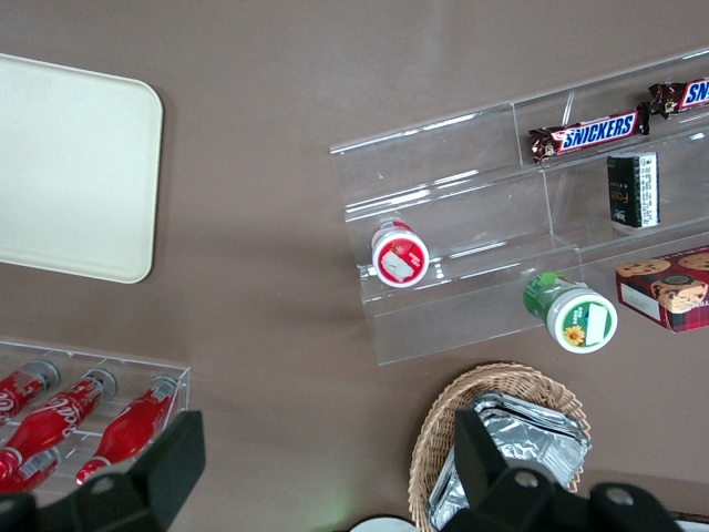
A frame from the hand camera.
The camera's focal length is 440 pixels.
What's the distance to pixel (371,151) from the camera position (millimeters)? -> 543
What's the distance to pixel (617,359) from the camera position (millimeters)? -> 617
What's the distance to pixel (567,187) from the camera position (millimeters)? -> 559
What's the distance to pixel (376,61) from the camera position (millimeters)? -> 523
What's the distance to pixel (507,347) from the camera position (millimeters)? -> 610
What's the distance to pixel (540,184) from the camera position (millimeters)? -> 559
